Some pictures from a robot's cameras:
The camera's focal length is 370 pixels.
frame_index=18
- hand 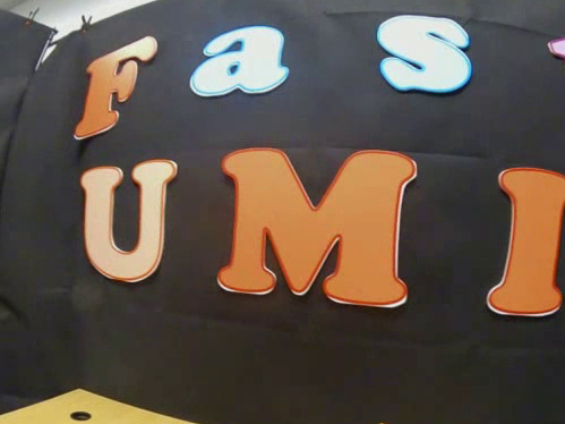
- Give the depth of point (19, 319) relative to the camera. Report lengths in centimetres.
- 92.8 cm.
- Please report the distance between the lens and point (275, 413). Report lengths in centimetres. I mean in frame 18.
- 73.1 cm.
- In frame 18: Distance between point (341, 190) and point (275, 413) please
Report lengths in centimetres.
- 59.9 cm.
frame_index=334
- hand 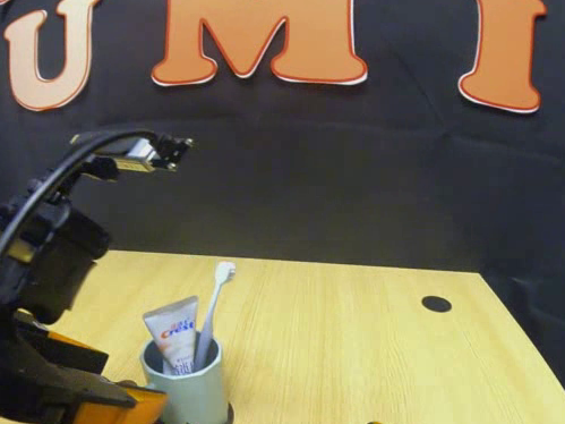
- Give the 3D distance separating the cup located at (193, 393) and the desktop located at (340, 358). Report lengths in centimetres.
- 25.1 cm.
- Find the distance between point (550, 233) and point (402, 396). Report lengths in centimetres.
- 52.0 cm.
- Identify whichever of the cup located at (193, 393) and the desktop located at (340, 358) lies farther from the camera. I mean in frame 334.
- The desktop.
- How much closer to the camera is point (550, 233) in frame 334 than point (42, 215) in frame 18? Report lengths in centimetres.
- 36.9 cm.
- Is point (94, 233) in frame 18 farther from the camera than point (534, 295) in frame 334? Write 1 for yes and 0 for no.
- 1
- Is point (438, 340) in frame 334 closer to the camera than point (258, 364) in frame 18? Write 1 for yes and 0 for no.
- 1
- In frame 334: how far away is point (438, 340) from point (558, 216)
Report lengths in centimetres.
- 41.2 cm.
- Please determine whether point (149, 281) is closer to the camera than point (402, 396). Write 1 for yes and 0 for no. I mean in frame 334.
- 0
